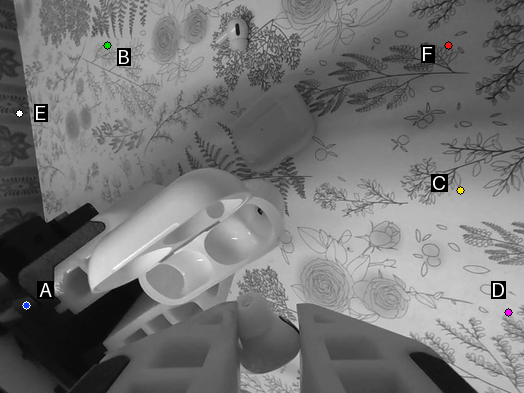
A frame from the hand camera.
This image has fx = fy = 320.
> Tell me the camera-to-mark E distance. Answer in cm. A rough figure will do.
55 centimetres
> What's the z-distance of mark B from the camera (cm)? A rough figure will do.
35 centimetres
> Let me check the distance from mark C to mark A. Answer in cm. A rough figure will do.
20 centimetres
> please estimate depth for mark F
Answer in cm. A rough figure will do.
16 centimetres
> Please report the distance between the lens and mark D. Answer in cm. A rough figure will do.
16 centimetres
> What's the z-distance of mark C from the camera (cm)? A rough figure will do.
17 centimetres
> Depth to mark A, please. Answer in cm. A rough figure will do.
12 centimetres
